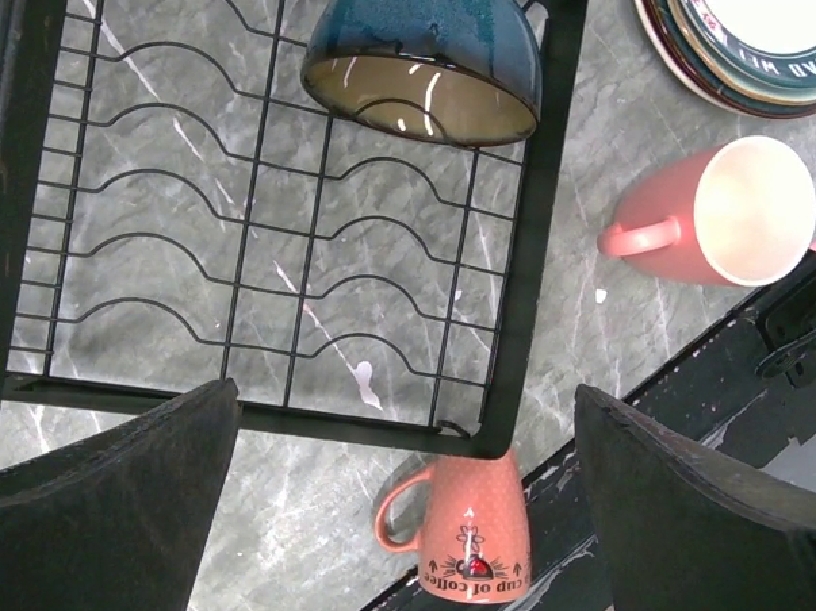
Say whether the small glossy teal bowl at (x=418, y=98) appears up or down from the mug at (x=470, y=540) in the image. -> up
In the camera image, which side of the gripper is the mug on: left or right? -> right
